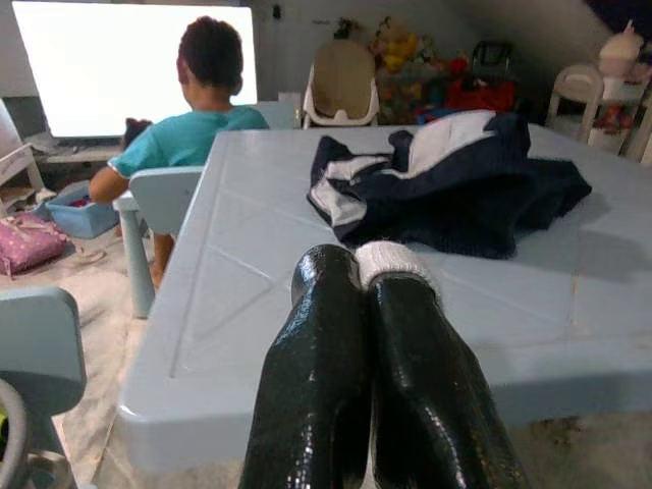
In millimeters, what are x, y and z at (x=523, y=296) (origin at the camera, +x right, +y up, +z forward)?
(164, -46, 346)

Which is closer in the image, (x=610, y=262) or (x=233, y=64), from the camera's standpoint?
(x=610, y=262)

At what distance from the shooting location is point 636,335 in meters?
0.306

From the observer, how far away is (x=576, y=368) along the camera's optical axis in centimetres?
27.3

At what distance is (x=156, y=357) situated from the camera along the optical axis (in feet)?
0.909

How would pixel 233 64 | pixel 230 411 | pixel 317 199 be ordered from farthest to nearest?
pixel 233 64
pixel 317 199
pixel 230 411

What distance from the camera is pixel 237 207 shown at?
508 mm

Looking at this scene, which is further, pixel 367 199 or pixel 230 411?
pixel 367 199

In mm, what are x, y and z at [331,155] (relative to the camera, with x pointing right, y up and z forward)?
(6, 136, 648)

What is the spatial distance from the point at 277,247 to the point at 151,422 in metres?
0.213

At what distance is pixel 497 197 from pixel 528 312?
10.7 cm

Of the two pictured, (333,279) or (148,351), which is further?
(148,351)

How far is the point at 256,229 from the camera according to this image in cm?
45.2

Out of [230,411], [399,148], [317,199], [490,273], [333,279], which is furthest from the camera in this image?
[399,148]

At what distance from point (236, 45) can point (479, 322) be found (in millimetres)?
965

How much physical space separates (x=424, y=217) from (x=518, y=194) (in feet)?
0.279

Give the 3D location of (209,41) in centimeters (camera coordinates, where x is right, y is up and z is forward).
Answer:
(-28.3, 48.2, 98.9)

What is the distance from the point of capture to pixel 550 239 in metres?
0.446

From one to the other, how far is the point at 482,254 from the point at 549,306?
8.1cm

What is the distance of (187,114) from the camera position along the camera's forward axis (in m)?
1.007

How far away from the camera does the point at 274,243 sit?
16.62 inches

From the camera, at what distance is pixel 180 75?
1022mm

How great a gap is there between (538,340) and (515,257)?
0.420 ft
